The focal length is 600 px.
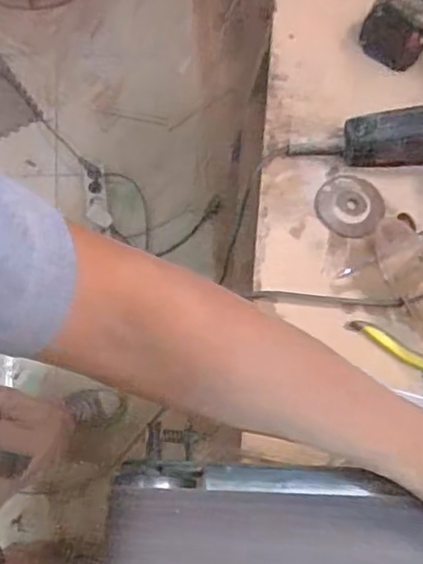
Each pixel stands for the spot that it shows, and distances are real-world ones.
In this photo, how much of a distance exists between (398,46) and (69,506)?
1033mm

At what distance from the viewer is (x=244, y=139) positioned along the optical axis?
5.362 ft

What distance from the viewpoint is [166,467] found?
398 millimetres

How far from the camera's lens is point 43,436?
81.9 cm

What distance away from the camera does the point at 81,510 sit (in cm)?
122.0

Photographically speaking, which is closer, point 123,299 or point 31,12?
point 123,299

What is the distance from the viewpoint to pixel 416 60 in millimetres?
913

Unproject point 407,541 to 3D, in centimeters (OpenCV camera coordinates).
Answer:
(12.8, 17.1, 38.5)

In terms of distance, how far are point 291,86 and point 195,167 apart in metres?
0.82

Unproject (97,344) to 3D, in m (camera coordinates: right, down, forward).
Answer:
(-0.059, 0.033, 0.298)

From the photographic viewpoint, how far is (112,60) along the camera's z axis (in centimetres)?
170.8

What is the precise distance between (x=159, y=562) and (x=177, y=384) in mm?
134

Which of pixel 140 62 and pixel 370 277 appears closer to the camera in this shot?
pixel 370 277

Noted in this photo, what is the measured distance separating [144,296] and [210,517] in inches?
6.78

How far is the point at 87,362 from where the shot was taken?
1.002ft

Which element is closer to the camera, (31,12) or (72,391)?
(72,391)

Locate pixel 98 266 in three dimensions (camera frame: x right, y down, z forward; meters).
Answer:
(-0.055, -0.006, 0.288)

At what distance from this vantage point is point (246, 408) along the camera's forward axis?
328 millimetres

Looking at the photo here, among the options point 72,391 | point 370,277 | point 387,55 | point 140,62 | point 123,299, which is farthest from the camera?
point 140,62

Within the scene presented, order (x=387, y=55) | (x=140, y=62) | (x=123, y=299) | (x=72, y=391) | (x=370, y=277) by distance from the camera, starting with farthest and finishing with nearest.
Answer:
(x=140, y=62), (x=72, y=391), (x=387, y=55), (x=370, y=277), (x=123, y=299)

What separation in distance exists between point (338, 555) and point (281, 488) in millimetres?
55

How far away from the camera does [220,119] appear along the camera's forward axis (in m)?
1.66

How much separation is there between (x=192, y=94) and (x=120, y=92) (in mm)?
200
